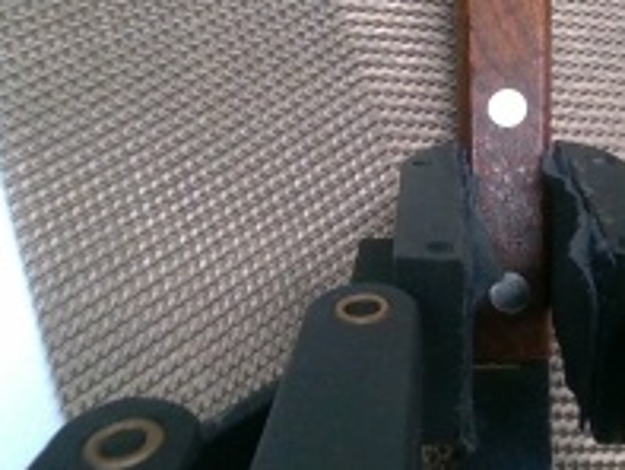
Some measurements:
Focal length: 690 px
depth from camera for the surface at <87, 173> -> 4.6 inches
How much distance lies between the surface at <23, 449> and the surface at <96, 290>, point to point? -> 1.0 inches
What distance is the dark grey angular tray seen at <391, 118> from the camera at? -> Not visible
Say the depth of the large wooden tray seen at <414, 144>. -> Not in this picture
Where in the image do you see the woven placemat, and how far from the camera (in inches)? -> <195, 131>, 4.6 inches
